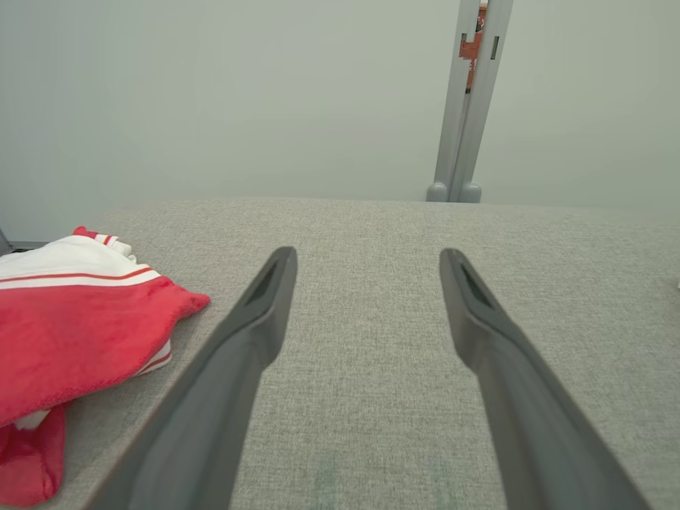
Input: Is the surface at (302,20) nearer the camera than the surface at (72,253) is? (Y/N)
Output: N
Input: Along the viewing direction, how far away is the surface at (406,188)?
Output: 27.4 inches
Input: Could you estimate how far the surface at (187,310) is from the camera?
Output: 8.7 inches
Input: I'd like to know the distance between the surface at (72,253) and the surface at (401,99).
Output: 21.0 inches
